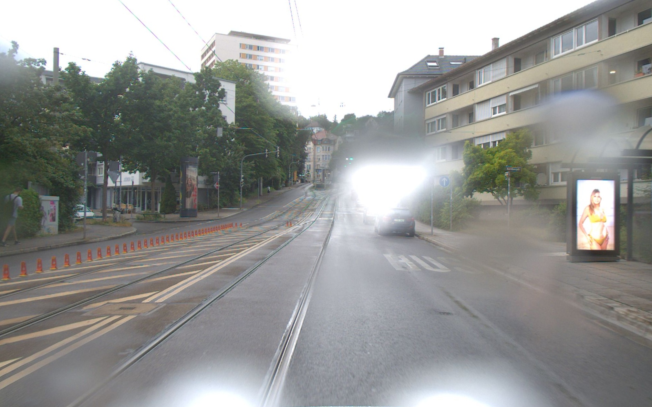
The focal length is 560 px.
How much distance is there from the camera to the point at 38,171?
998 inches

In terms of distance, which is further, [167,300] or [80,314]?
[167,300]

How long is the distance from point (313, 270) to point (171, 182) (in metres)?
48.2

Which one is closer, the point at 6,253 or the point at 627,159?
the point at 627,159

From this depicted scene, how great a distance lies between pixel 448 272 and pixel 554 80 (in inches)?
1187

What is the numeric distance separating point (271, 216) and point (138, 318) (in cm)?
3982

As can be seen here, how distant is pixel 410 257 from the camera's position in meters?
15.7

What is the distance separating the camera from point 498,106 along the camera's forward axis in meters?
44.2

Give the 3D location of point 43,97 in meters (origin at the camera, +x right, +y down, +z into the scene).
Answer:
(-12.43, -4.44, 24.55)

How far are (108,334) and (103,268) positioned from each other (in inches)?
267

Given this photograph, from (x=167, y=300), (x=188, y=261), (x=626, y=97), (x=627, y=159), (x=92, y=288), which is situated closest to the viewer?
(x=167, y=300)

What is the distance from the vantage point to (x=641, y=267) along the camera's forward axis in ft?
39.9

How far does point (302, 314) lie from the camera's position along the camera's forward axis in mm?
7642

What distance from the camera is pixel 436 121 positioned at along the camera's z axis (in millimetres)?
53957

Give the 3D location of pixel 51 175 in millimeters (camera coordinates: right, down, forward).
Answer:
(-12194, -1168, 24822)

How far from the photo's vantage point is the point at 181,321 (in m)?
7.10

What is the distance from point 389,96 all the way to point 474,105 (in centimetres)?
2287

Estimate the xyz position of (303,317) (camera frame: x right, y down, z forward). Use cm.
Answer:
(-30, 147, 754)

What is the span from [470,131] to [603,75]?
15.0 meters

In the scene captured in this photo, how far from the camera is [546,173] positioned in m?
38.6

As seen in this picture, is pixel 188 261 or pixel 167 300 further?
pixel 188 261

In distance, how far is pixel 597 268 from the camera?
11.9 metres

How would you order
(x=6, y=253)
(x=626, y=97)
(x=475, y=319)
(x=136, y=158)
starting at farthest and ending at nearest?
(x=136, y=158) > (x=626, y=97) > (x=6, y=253) > (x=475, y=319)
